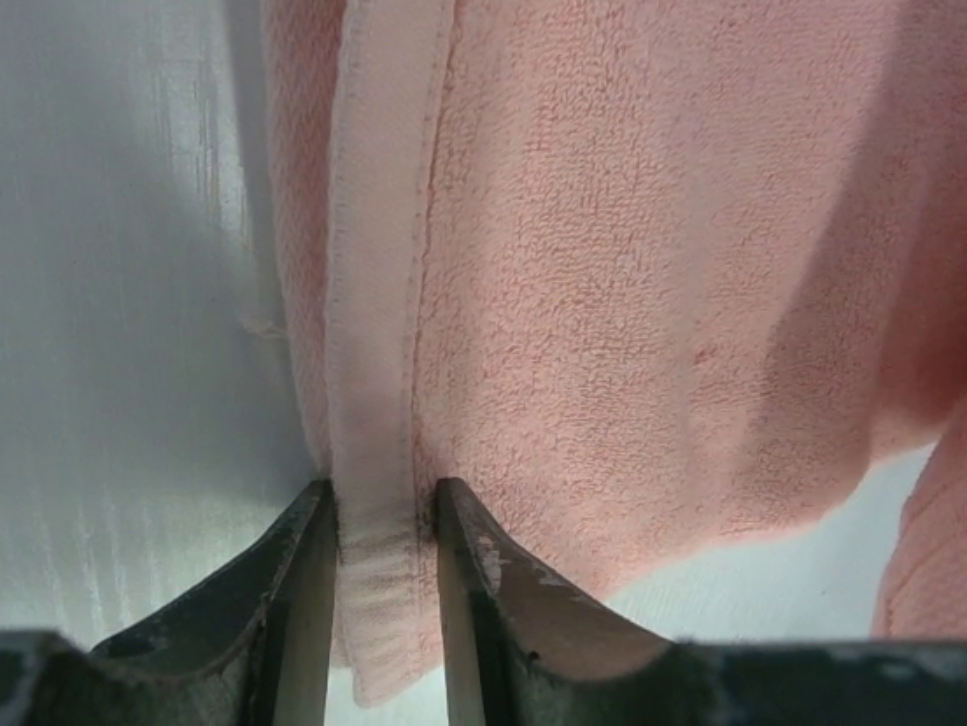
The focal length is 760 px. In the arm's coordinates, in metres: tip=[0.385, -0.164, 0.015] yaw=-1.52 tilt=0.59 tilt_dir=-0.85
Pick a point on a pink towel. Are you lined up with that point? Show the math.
Pink towel: at (691, 270)
Where the gripper would land: (383, 489)
Error right in the image ≈ 0.065 m
Error up in the image ≈ 0.037 m
Image right, in the arm's axes = (cos(yaw), sin(yaw)) = (cos(-1.52), sin(-1.52)) = (0.051, -0.999)
Image up, in the arm's axes = (-sin(yaw), cos(yaw)) = (0.999, 0.051)
Move = error right × image right + error up × image up = 0.065 × (0.051, -0.999) + 0.037 × (0.999, 0.051) = (0.040, -0.063) m
Target = tip + move = (0.385, -0.164) + (0.040, -0.063) = (0.425, -0.227) m
Distance to move = √(0.040² + (-0.063)²) = 0.075 m
Lined up (within 0.02 m)? 0.075 ≥ 0.02, so no
